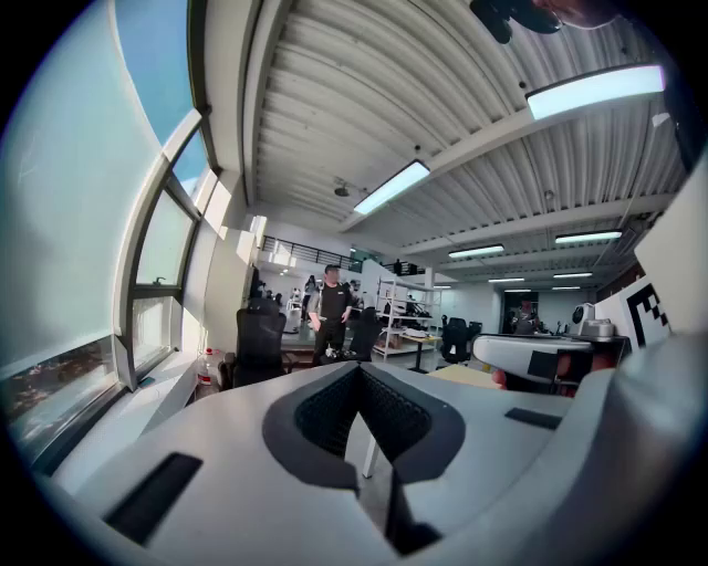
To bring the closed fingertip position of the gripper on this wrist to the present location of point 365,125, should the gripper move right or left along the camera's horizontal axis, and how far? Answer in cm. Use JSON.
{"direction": "right", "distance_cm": 9.6}

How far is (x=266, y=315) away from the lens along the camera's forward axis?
1.566 m

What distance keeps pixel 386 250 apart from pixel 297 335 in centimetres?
285.2

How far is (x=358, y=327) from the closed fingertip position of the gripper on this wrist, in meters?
2.076

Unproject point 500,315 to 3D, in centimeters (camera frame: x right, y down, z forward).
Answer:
(443.2, 109.2, 404.8)

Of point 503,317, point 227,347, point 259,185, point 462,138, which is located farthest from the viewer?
point 503,317

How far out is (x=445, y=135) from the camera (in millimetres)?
1150

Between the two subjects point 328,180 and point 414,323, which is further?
point 414,323

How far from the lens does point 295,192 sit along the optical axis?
2398mm

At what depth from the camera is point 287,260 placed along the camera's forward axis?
4655 millimetres

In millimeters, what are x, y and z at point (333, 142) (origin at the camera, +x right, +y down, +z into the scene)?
(-214, -1426, 1428)

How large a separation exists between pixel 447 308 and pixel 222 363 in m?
5.823

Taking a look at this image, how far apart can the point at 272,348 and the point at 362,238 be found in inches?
111.09

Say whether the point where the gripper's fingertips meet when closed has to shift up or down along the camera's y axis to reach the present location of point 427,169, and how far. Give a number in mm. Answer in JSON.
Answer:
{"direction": "up", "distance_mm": 1037}

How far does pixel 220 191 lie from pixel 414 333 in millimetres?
3475

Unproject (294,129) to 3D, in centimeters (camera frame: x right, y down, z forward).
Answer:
(-59.1, -149.6, 127.4)

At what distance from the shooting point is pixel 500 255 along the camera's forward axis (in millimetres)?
3323

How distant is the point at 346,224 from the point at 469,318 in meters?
4.658

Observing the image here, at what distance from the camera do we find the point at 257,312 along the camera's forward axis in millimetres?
1521

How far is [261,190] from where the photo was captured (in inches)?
92.48

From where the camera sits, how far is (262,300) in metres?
1.581

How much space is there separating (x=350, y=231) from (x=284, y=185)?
1626 millimetres

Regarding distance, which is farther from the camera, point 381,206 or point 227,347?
point 381,206

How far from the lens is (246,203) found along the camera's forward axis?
7.657ft

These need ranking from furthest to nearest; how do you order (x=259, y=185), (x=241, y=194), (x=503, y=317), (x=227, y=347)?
1. (x=503, y=317)
2. (x=259, y=185)
3. (x=241, y=194)
4. (x=227, y=347)

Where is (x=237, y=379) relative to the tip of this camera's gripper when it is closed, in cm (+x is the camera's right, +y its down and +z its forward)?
(-96.1, 76.5, 96.5)

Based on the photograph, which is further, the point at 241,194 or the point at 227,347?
the point at 241,194
